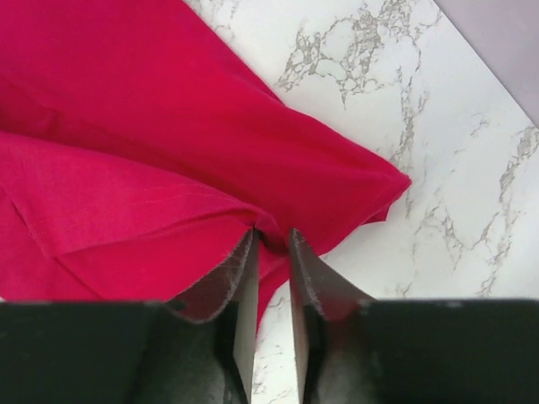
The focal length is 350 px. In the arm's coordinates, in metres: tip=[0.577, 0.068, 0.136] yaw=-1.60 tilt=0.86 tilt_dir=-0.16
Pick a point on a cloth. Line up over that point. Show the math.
Cloth: at (143, 148)
Going straight down, the gripper lands at: (255, 218)
Offset right in the image ≈ -0.076 m
Offset up in the image ≈ 0.049 m
Image right, in the arm's axes = (cos(yaw), sin(yaw)) = (cos(-1.60), sin(-1.60)) = (-0.029, -1.000)
Image up, in the arm's axes = (-sin(yaw), cos(yaw)) = (1.000, -0.029)
Move = offset right × image right + offset up × image up = -0.076 × (-0.029, -1.000) + 0.049 × (1.000, -0.029) = (0.051, 0.075) m
Goal = tip + move = (0.577, 0.068) + (0.051, 0.075) = (0.628, 0.143) m
Length of the move = √(0.051² + 0.075²) = 0.091 m
Lined up before moving (within 0.02 m)? 0.091 ≥ 0.02, so no
